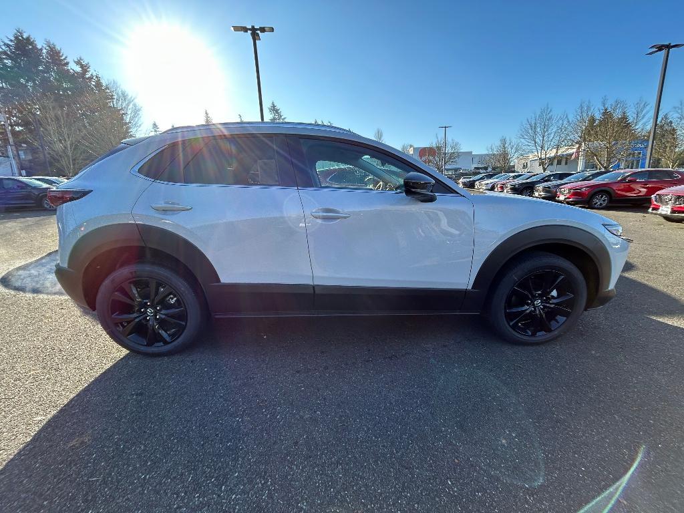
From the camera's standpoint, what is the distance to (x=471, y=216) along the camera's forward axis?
7.75 ft

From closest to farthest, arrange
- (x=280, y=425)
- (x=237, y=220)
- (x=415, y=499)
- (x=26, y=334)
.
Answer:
(x=415, y=499), (x=280, y=425), (x=237, y=220), (x=26, y=334)

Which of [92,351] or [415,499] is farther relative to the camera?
[92,351]

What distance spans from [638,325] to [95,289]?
5.03 metres

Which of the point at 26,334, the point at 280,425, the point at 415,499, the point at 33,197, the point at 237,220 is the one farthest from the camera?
the point at 33,197

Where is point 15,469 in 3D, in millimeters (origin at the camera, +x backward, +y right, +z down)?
(-1553, -1695, 1108)

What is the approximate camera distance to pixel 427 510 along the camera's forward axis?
1366 millimetres

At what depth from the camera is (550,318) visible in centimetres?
267

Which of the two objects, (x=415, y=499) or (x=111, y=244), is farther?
(x=111, y=244)

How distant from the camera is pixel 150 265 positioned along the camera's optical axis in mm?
2395

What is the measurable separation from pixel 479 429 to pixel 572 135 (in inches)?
1654

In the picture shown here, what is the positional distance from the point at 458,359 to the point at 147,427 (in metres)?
2.25

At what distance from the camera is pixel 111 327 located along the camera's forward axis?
2484mm

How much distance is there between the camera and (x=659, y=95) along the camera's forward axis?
14.2 metres

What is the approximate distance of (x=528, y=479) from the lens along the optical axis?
4.91 ft

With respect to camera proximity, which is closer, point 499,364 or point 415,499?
point 415,499

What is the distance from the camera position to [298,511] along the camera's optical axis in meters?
1.37

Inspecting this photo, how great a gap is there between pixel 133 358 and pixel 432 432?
2435 millimetres

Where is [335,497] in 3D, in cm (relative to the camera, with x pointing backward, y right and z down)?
(-143, -3, 115)

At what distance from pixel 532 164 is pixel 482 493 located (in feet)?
186

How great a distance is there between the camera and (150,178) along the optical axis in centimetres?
230

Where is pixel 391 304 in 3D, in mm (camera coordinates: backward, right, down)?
(-2492, 415, 404)

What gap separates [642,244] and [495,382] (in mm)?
6304
